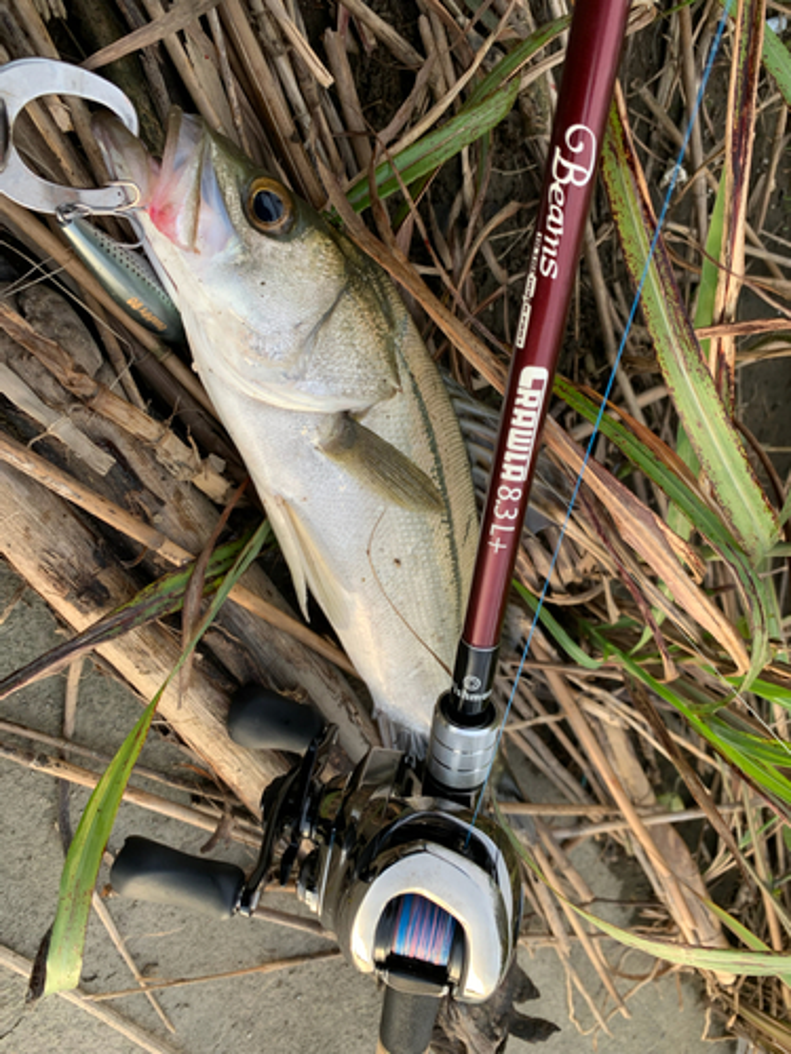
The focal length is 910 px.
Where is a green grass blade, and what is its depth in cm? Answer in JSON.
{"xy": [108, 808], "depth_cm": 35.0}
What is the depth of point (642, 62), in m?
0.44
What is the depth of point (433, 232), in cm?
40.9
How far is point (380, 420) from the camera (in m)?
0.35
